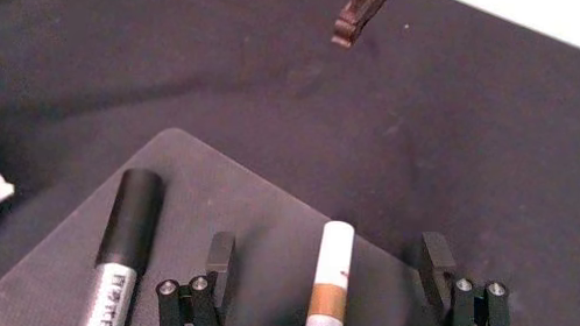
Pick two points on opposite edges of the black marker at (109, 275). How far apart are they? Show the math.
Real size ≈ 1.7 cm
Endpoints: (94, 271), (135, 284)
Size in pixels = sqrt((135 - 94)^2 + (284 - 271)^2) = 43 px
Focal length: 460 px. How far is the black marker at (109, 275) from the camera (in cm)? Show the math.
Depth = focal length * real size / size in pixels = 460 * 1.7 / 43 = 18.2 cm
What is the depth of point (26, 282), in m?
0.195
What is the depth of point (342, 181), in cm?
24.1
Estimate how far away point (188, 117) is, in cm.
26.1
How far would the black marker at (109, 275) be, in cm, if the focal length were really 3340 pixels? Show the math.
Depth = focal length * real size / size in pixels = 3340 * 1.7 / 43 = 132.0 cm
